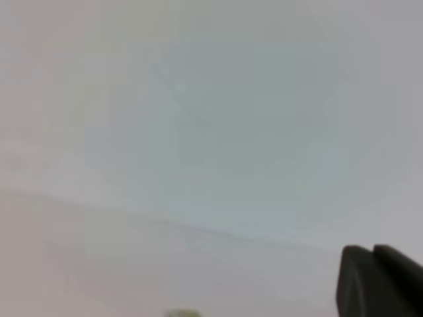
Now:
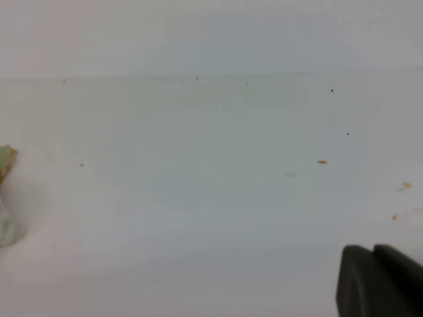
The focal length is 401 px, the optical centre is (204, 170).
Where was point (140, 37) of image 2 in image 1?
[305, 228]
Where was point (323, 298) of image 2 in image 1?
out of view
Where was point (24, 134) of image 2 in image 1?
[193, 304]
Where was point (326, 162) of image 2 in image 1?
out of view
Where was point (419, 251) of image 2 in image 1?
out of view
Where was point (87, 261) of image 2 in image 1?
out of view
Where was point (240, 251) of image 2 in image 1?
out of view
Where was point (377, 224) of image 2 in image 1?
out of view
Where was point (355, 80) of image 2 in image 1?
out of view
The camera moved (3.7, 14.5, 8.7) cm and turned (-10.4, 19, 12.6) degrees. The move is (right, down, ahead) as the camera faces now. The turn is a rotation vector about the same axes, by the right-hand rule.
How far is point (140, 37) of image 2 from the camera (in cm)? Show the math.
Match in image 1: (305, 228)
Lens distortion: small
With the camera's turn undone = (305, 228) rotated by (10.4, -19, -12.6) degrees = (172, 146)
Disparity in y = 146 - 37 = 109 px
Pixels from centre = 146 - 170 = -24 px
Depth = (focal length * move down - pixels from centre * move ahead) / disparity = (401 * 14.5 - (-24) * 8.7) / 109 = (5814.5 - (-208.8)) / 109 = 6023.3 / 109 = 55.3 cm
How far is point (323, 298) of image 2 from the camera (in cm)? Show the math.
Match in image 1: out of view, so can't triangulate
Estimated depth ≈ 32.6 cm
